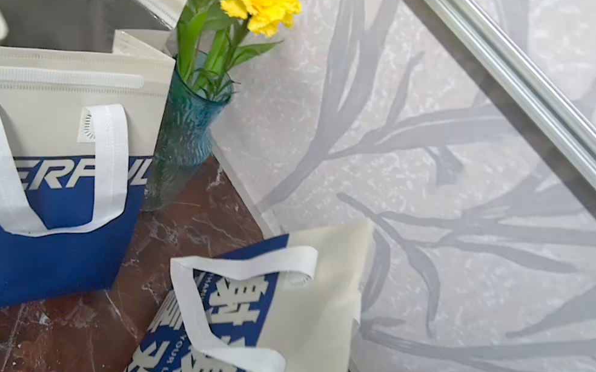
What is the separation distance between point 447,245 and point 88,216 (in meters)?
0.450

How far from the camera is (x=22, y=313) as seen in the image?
0.371 m

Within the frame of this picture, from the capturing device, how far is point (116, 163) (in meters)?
0.288

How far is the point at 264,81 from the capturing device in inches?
25.89

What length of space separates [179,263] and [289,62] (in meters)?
0.368

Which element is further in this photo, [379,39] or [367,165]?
[367,165]

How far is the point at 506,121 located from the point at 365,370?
39.4 cm

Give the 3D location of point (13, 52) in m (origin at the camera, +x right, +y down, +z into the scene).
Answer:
(-0.167, -0.074, 0.207)

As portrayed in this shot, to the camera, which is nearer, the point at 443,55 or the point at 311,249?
the point at 311,249

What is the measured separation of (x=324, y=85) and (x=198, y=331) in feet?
1.305

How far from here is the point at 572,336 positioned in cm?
54.5

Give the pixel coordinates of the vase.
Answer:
[184,137]

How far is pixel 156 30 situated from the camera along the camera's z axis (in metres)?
0.311

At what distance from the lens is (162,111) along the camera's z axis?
0.298 m

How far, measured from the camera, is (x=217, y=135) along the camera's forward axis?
0.733 m

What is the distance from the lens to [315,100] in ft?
2.048

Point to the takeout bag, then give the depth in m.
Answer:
[9,250], 0.292 m

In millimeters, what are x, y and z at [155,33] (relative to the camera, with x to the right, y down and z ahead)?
(-116, -117, 312)

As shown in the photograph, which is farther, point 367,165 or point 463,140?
point 367,165
